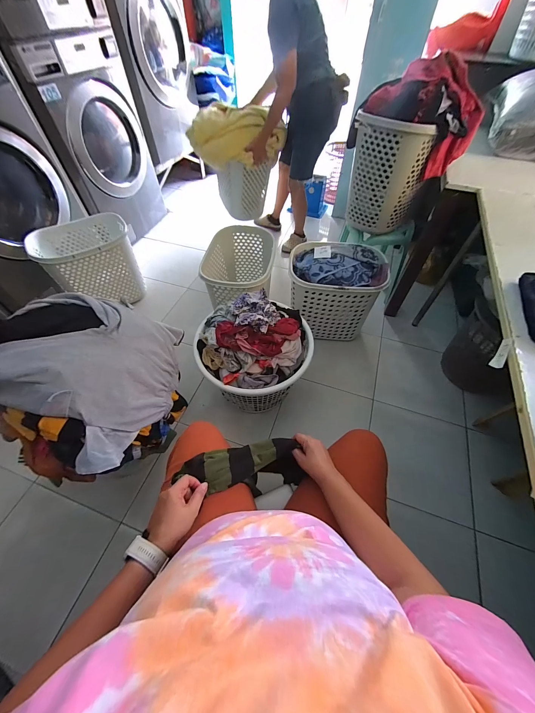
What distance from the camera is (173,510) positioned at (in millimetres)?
462

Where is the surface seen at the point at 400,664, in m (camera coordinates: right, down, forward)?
(0.095, 0.220, 0.190)

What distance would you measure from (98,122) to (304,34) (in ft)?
3.747

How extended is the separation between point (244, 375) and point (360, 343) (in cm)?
77.7

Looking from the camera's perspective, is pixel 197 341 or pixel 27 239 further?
pixel 27 239

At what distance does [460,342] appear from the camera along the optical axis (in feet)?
3.890

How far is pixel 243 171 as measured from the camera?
142.2 centimetres

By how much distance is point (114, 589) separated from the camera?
38.3 cm

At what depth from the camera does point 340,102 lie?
1244 millimetres

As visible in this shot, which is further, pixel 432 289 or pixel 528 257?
pixel 432 289

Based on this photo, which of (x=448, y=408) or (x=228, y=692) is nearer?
(x=228, y=692)

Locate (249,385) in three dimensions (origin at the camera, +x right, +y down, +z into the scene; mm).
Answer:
(-60, 100, 905)

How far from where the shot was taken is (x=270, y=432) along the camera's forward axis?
1148mm

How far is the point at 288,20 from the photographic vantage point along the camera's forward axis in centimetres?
108.0

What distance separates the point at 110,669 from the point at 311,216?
7.918ft

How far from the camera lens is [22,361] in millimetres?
616

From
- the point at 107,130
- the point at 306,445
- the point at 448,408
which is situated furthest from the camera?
the point at 107,130

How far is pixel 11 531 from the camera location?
877 millimetres

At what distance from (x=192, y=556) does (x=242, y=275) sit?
4.629ft

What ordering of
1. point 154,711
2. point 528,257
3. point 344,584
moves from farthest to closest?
1. point 528,257
2. point 344,584
3. point 154,711

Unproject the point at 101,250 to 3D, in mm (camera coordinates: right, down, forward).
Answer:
(-801, -508, 1278)

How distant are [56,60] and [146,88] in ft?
2.000

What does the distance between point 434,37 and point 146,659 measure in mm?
2484
